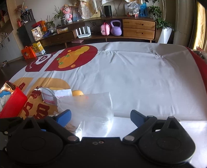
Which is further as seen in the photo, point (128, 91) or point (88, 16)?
point (88, 16)

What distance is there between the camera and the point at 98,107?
17.1 centimetres

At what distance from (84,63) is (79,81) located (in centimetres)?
9.7

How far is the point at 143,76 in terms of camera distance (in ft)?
0.870

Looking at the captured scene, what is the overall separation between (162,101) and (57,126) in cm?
22.8

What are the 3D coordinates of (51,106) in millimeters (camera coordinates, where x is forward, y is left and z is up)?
(229, 134, -49)

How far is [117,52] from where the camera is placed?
1.207ft

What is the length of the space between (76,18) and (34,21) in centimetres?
119.1

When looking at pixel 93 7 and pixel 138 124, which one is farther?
pixel 93 7

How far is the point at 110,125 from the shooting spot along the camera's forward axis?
16.5 centimetres

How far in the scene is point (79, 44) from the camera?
1.716 m

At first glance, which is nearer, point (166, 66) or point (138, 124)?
point (138, 124)

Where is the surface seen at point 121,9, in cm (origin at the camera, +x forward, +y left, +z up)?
(122.7, -35.6, 137.6)

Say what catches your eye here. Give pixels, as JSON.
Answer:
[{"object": "red box", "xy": [12, 103]}]

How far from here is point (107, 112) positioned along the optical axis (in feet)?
0.544

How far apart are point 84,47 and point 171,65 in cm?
40.5

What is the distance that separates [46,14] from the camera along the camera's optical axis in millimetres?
1408

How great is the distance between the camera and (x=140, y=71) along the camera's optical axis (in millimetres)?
281
